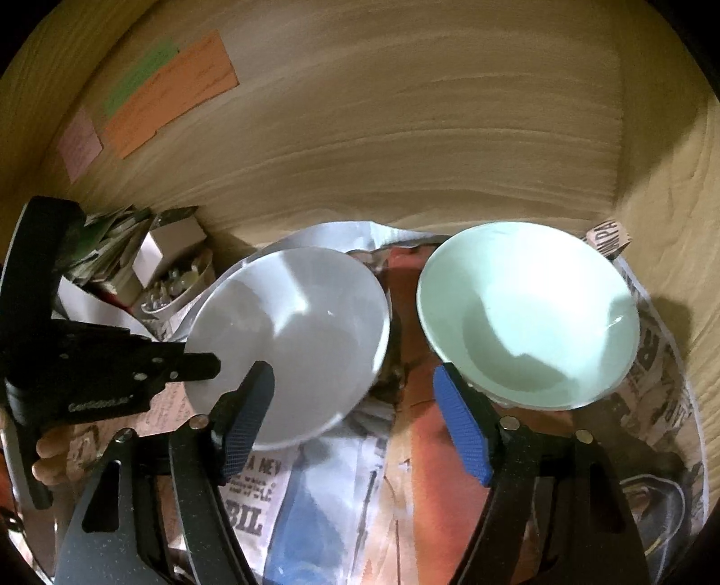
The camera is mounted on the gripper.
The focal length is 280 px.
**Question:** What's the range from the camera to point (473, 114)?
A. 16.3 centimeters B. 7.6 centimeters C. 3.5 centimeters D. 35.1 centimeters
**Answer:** A

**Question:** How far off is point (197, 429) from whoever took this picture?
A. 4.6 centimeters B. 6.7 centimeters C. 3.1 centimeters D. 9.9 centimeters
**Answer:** B

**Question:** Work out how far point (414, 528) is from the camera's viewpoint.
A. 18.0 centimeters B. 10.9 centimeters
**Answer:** B

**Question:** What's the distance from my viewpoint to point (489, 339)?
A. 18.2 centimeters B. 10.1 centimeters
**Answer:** A

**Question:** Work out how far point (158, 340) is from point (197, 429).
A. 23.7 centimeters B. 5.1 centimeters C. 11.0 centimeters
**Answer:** A

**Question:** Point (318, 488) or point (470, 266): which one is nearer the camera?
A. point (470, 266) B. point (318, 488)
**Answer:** B

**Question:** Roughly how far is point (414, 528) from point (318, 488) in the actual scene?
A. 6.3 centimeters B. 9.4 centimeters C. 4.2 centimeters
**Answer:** A

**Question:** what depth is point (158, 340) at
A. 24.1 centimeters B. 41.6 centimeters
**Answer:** A

